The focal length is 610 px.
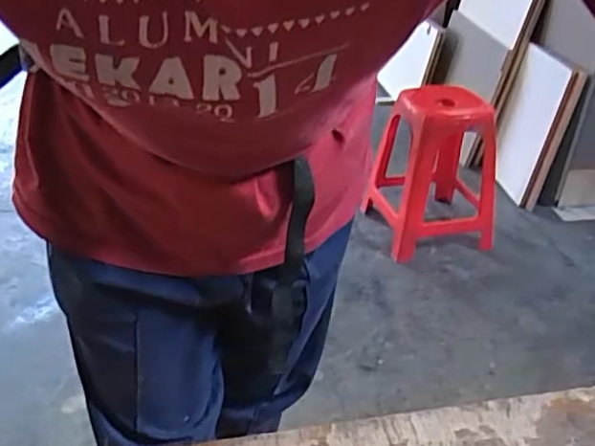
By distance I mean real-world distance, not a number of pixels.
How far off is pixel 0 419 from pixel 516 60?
6.332ft

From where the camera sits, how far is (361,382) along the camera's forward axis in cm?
146.2

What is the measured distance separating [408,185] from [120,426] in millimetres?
1265

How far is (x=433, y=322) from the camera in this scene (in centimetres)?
165.6

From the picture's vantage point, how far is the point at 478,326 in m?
1.661

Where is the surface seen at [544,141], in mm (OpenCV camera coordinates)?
(818, -271, 2035)

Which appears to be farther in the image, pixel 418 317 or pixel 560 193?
pixel 560 193

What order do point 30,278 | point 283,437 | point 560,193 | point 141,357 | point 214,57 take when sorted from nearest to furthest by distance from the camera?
1. point 214,57
2. point 283,437
3. point 141,357
4. point 30,278
5. point 560,193

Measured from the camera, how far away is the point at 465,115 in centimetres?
174.2

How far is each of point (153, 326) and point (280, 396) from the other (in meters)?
0.288

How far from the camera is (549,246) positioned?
1.959 meters

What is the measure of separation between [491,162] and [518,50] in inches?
24.21

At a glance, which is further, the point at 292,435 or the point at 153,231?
the point at 153,231

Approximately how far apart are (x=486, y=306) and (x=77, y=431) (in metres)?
1.111

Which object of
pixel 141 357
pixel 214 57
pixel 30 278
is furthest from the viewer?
pixel 30 278

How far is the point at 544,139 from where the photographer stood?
6.685 ft

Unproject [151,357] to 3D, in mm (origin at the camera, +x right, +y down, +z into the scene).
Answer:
(-147, 136, 620)

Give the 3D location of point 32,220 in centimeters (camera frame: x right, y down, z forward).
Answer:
(-23.8, -0.2, 55.2)

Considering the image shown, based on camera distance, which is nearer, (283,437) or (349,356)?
(283,437)

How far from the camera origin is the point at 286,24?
0.858 ft

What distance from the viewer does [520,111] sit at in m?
2.153

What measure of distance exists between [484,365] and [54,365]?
1057mm

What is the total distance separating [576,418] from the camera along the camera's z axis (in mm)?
404
